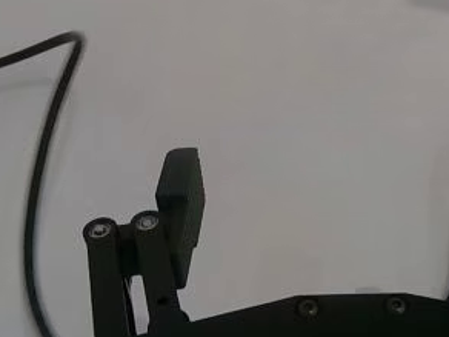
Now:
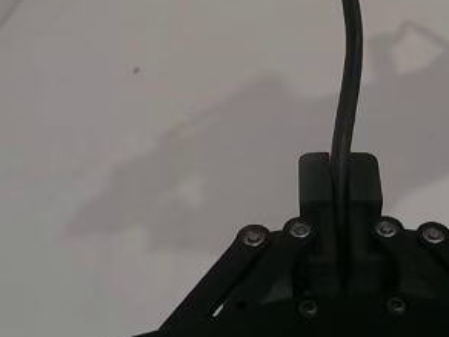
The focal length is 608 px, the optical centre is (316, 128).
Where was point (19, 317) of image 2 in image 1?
[75, 107]
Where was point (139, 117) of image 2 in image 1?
out of view
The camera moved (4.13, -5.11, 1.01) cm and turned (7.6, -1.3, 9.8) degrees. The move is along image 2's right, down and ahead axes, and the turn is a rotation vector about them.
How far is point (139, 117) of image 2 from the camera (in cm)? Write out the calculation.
Match in image 1: out of view, so can't triangulate
Depth by eye ≈ 42.1 cm
